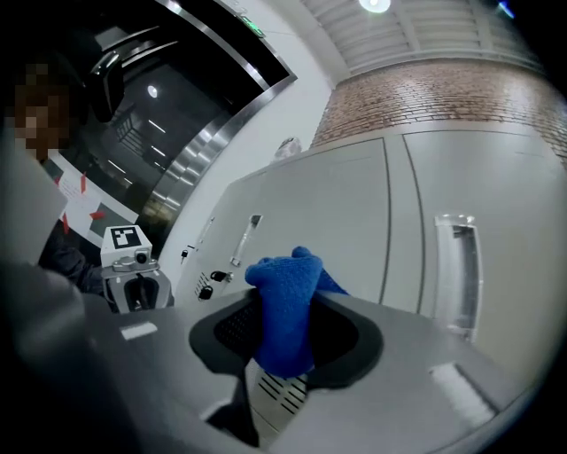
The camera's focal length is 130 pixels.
more remote of the cloth at [288, 275] and the spot at [299, 204] - the spot at [299, 204]
nearest to cam (the spot at [330, 106]|the spot at [299, 102]) - the spot at [299, 102]
camera depth of the spot at [347, 120] - 42 inches
nearer the camera, the spot at [245, 182] or the spot at [312, 191] - the spot at [312, 191]
sensor-to-spot at [333, 113] distance - 52 inches
Euclidean distance the spot at [312, 191] to the cloth at [288, 275] - 6 inches
straight-line distance the spot at [299, 102] to the spot at [245, 182] - 52 inches
